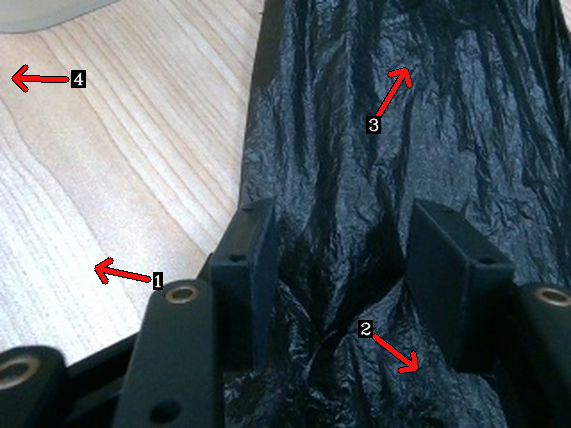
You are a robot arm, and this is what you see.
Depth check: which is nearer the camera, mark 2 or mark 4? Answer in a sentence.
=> The nearer one is mark 2.
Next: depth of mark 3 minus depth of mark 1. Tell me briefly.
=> Around 21 mm deeper.
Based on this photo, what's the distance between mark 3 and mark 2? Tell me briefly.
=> About 95 mm apart.
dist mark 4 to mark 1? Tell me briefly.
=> Around 72 mm, point to point.
